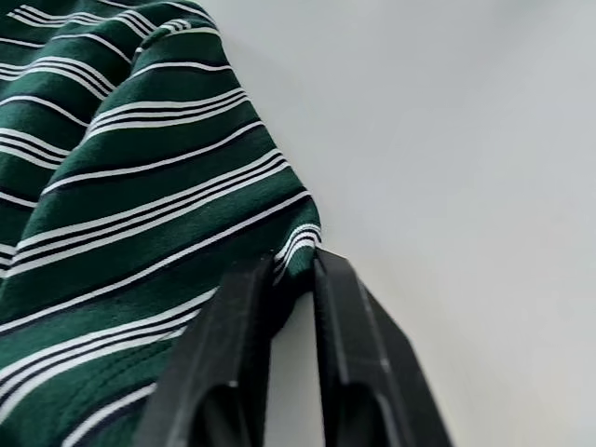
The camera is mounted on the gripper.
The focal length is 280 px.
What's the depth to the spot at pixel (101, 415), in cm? Somewhere near 6.6 cm.
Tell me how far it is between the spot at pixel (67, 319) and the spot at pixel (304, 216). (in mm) Straight line: 78 mm.
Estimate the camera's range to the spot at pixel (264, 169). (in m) It's 0.113 m away.
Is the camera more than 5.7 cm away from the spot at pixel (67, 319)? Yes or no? yes
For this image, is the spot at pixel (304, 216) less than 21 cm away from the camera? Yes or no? yes
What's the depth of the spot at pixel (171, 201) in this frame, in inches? 4.1 in.
